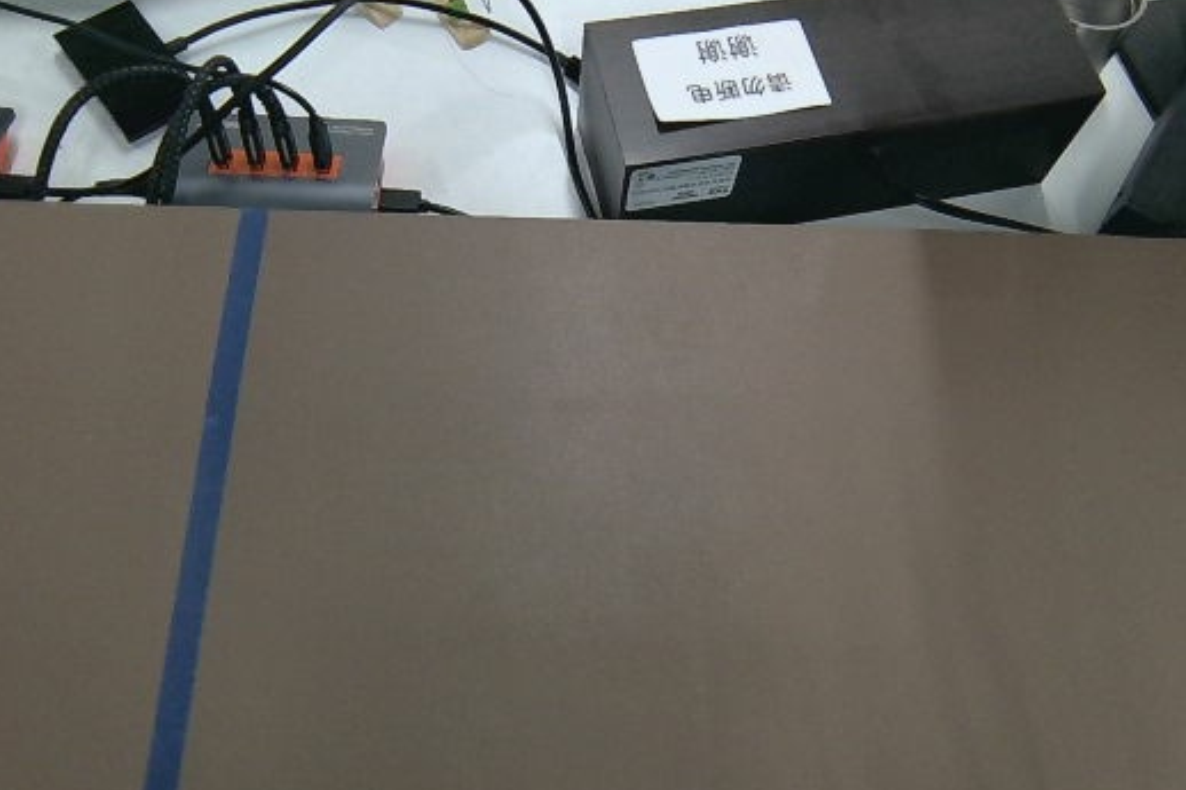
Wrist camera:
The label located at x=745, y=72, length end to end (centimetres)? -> 7.8 centimetres
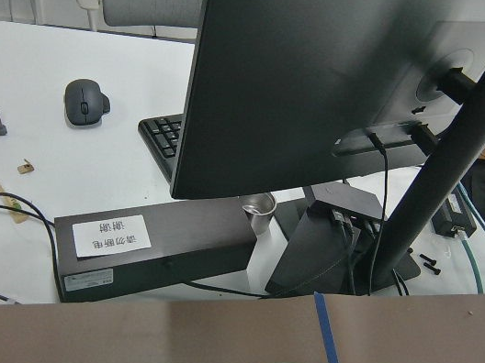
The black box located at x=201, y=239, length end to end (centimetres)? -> 22.4 centimetres
